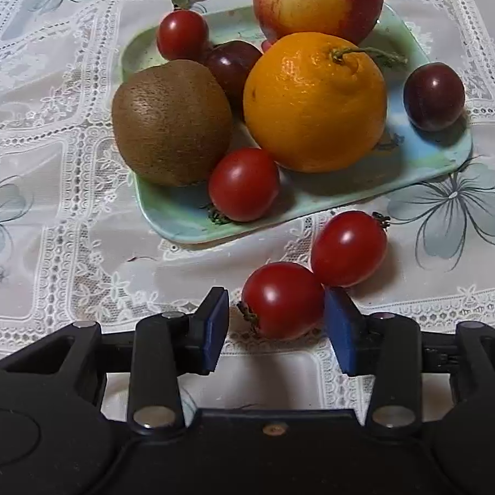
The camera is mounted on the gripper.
**Question:** I'm wondering whether the red tomato at <282, 298> is less wide than 4.5 centimetres.
**Answer:** Yes

**Question:** how far is the red tomato at <282, 298> from the dark round fruit at <433, 87> in real life
**Answer:** ~14.3 centimetres

**Question:** Say the depth of the red tomato at <282, 298>.
**Answer:** ~14.4 centimetres

